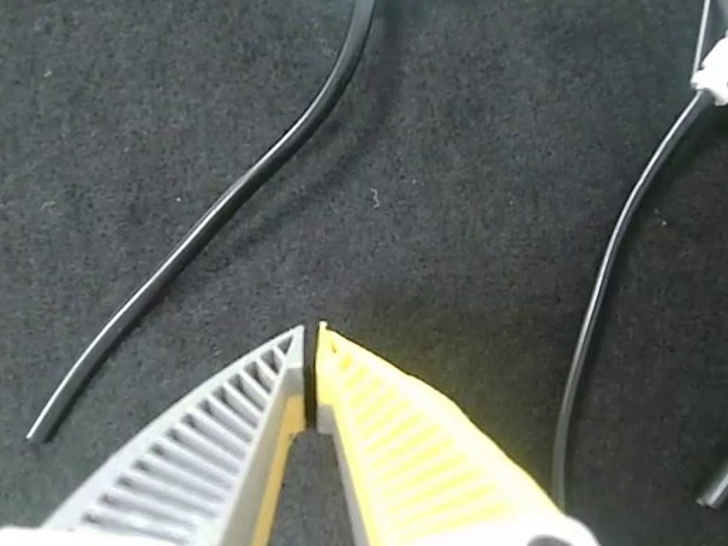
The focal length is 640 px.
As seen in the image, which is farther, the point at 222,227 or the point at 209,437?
the point at 222,227

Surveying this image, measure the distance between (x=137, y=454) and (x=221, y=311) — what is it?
6.0 centimetres

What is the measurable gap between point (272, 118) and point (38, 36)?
0.218 ft

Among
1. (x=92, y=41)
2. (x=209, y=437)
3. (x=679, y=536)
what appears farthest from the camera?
(x=92, y=41)

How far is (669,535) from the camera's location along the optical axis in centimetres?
13.6

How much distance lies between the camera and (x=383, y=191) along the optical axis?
14.9 centimetres

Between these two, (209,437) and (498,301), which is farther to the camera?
(498,301)

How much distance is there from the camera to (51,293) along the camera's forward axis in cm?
15.3

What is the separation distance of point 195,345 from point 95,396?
1.03 inches

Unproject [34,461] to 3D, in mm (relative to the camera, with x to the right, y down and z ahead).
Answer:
(-76, 43, 148)

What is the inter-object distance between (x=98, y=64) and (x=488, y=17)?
97mm

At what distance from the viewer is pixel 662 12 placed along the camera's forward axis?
0.150 m

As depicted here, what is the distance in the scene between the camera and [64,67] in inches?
6.30

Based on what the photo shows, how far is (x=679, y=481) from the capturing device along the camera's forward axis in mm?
137

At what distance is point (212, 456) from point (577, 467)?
0.082 meters

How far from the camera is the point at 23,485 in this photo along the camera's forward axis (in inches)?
5.80

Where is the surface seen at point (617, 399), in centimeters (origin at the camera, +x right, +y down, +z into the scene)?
(5.4, 2.7, 14.0)

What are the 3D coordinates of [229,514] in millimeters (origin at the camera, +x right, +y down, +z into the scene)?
(-17, 30, 82)

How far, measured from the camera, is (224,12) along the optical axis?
0.158 meters

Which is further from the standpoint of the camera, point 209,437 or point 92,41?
point 92,41

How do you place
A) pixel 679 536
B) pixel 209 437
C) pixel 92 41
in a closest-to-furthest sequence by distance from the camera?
pixel 209 437
pixel 679 536
pixel 92 41

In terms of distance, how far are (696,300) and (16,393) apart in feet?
0.507

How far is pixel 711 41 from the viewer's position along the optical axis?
14.7 centimetres
